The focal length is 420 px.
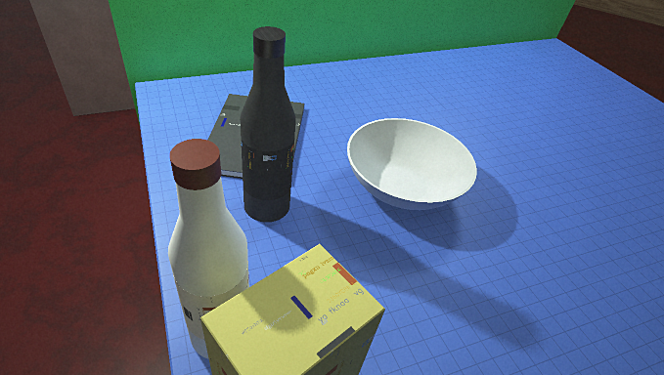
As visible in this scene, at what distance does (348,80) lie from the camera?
0.79 m

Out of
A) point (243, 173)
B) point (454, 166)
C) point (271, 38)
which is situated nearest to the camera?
point (271, 38)

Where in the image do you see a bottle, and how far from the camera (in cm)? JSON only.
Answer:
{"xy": [267, 131], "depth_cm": 42.3}

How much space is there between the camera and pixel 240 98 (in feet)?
2.26

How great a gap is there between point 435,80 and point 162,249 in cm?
60.5

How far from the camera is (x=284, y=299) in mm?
251

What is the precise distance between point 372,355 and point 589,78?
79.9 cm

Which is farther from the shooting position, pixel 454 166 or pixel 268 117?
pixel 454 166

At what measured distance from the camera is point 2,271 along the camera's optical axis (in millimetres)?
1091

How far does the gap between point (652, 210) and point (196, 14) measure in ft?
2.48

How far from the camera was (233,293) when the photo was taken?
323mm

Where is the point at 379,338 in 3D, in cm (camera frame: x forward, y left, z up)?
(42.8, -4.8, -15.4)

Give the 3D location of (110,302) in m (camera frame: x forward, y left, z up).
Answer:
(1.071, 0.591, -0.306)

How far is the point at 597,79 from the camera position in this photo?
0.91m

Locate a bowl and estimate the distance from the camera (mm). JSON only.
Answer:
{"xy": [411, 163], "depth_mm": 627}

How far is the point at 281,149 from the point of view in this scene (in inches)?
17.51

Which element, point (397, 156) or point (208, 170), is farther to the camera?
point (397, 156)

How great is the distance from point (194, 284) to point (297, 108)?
17.24 inches

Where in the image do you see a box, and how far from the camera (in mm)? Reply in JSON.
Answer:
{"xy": [291, 343], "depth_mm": 232}

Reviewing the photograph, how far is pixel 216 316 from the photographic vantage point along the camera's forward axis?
23.7 centimetres
